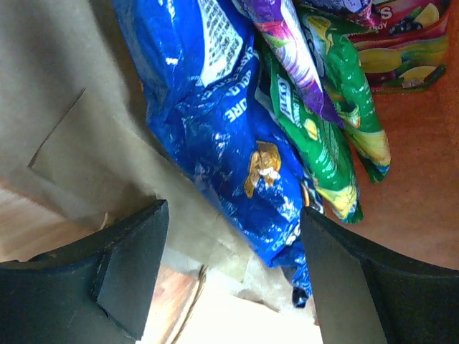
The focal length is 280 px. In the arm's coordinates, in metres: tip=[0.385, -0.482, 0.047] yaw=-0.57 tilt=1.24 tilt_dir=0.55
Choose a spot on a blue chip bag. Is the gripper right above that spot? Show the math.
Blue chip bag: at (223, 143)
Going straight down, the gripper lands at: (232, 209)
Offset right in the image ~ -0.022 m
Offset up in the image ~ 0.030 m
Image right, in the arm's axes = (cos(yaw), sin(yaw)) = (cos(-0.57), sin(-0.57)) = (0.842, -0.540)
Image up, in the arm's axes = (-sin(yaw), cos(yaw)) = (0.540, 0.842)
Move = offset right * image right + offset up * image up = -0.022 * (0.842, -0.540) + 0.030 * (0.540, 0.842) = (-0.002, 0.037) m
Goal = tip + move = (0.385, -0.482) + (-0.002, 0.037) = (0.383, -0.445) m
Distance to move = sqrt((-0.002)**2 + 0.037**2) = 0.037 m
Lined up (within 0.02 m)? 0.037 >= 0.02, so no
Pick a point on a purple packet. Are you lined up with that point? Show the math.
Purple packet: at (287, 43)
Going straight down, the gripper lands at: (232, 209)
Offset right in the image ~ -0.005 m, after correcting for the viewing angle (in raw pixels, the point is right of the landing spot)
Offset up in the image ~ 0.080 m
Image right, in the arm's axes = (cos(yaw), sin(yaw)) = (cos(-0.57), sin(-0.57)) = (0.842, -0.540)
Image up, in the arm's axes = (-sin(yaw), cos(yaw)) = (0.540, 0.842)
Move = offset right * image right + offset up * image up = -0.005 * (0.842, -0.540) + 0.080 * (0.540, 0.842) = (0.039, 0.070) m
Goal = tip + move = (0.385, -0.482) + (0.039, 0.070) = (0.424, -0.412) m
Distance to move = sqrt(0.039**2 + 0.070**2) = 0.080 m
Lined up (within 0.02 m)? 0.080 >= 0.02, so no
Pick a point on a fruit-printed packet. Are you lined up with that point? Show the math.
Fruit-printed packet: at (401, 50)
Going straight down, the gripper lands at: (232, 209)
Offset right in the image ~ 0.153 m
Offset up in the image ~ 0.147 m
Image right, in the arm's axes = (cos(yaw), sin(yaw)) = (cos(-0.57), sin(-0.57)) = (0.842, -0.540)
Image up, in the arm's axes = (-sin(yaw), cos(yaw)) = (0.540, 0.842)
Move = offset right * image right + offset up * image up = 0.153 * (0.842, -0.540) + 0.147 * (0.540, 0.842) = (0.208, 0.041) m
Goal = tip + move = (0.385, -0.482) + (0.208, 0.041) = (0.593, -0.441) m
Distance to move = sqrt(0.208**2 + 0.041**2) = 0.212 m
Lined up (within 0.02 m)? 0.212 >= 0.02, so no
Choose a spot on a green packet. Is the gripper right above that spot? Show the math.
Green packet: at (330, 129)
Going straight down, the gripper lands at: (232, 209)
Offset right in the image ~ 0.082 m
Offset up in the image ~ 0.062 m
Image right, in the arm's axes = (cos(yaw), sin(yaw)) = (cos(-0.57), sin(-0.57)) = (0.842, -0.540)
Image up, in the arm's axes = (-sin(yaw), cos(yaw)) = (0.540, 0.842)
Move = offset right * image right + offset up * image up = 0.082 * (0.842, -0.540) + 0.062 * (0.540, 0.842) = (0.103, 0.008) m
Goal = tip + move = (0.385, -0.482) + (0.103, 0.008) = (0.488, -0.474) m
Distance to move = sqrt(0.103**2 + 0.008**2) = 0.103 m
Lined up (within 0.02 m)? 0.103 >= 0.02, so no
